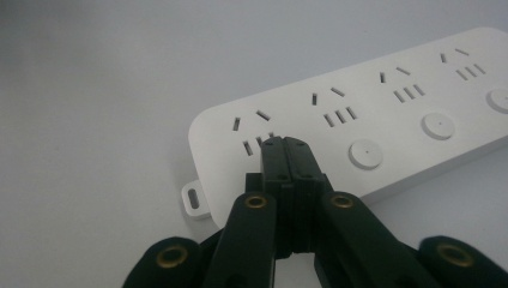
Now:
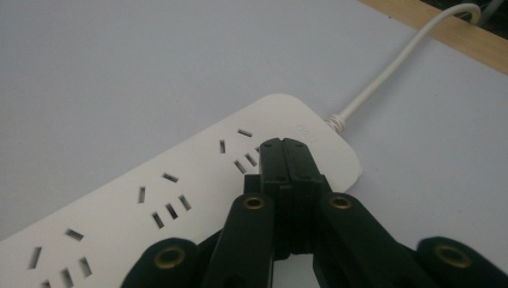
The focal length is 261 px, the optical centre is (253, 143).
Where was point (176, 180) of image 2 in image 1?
[407, 74]
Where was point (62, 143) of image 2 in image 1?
[274, 45]
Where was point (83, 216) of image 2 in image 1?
[340, 82]
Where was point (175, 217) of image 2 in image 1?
[413, 98]
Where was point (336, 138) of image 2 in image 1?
out of view
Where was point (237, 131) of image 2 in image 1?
[455, 50]
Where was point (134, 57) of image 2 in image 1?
out of view
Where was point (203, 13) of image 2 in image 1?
out of view
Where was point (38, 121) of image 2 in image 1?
[253, 26]
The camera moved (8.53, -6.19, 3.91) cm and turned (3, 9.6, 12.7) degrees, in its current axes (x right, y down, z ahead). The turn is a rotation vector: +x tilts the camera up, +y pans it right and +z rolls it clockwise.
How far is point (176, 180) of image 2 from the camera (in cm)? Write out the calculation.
Same point in image 1: (407, 74)
Lens distortion: small
Without the rotation = (407, 74) rotated by (-3, -9.6, -12.7) degrees = (336, 68)
Parallax in x = 336 - 176 = 160 px
Pixels from centre = 336 - 253 = 83 px
Depth = (focal length * move right - pixels from centre * move ahead) / parallax = (261 * 8.53 - 83 * 3.91) / 160 = (2226.33 - 324.53) / 160 = 1901.8 / 160 = 11.9 cm
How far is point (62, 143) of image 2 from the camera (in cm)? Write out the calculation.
Same point in image 1: (274, 45)
Lens distortion: small
Without the rotation = (274, 45) rotated by (-3, -9.6, -12.7) degrees = (210, 62)
Parallax in x = 210 - 62 = 148 px
Pixels from centre = 210 - 253 = -43 px
Depth = (focal length * move right - pixels from centre * move ahead) / parallax = (261 * 8.53 - (-43) * 3.91) / 148 = (2226.33 - (-168.13)) / 148 = 2394.46 / 148 = 16.2 cm
